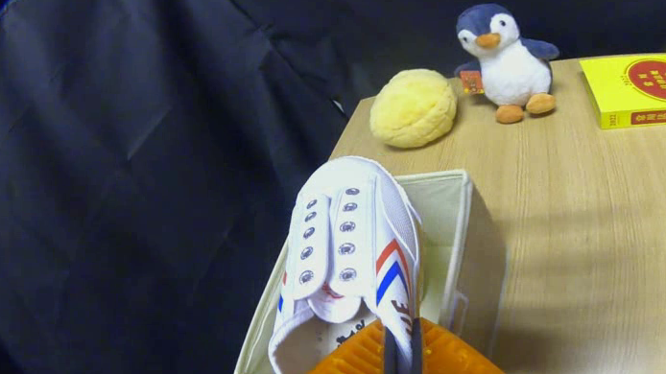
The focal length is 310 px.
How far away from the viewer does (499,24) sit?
0.359 metres

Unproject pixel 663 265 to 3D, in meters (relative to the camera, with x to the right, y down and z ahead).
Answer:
(0.342, 0.099, 0.182)

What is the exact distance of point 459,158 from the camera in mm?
476

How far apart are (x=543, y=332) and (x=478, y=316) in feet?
0.311

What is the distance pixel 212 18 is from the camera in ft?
2.695

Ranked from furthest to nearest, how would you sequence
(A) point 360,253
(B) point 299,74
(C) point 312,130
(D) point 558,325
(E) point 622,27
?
(C) point 312,130
(B) point 299,74
(E) point 622,27
(D) point 558,325
(A) point 360,253

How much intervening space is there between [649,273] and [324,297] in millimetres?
335

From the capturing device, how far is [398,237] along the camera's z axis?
15.7cm

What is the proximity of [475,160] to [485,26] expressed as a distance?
0.801 feet

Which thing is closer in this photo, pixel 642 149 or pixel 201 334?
pixel 642 149

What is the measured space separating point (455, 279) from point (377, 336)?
107 mm

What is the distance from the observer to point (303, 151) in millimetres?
1122

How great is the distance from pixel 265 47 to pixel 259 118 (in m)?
0.268

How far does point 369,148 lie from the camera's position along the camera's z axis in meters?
0.645

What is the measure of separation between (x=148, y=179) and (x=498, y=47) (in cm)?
89.8

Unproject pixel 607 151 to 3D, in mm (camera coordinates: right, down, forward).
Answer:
(370, -59, 308)

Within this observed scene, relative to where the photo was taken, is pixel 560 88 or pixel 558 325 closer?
pixel 558 325

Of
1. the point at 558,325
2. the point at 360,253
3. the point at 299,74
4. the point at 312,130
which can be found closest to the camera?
the point at 360,253

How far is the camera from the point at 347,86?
1.014 metres

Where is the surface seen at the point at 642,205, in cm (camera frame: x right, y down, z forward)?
(35.9, 2.5, 23.6)

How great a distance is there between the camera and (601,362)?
0.573 feet

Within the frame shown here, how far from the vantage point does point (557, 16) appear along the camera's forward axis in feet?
1.493
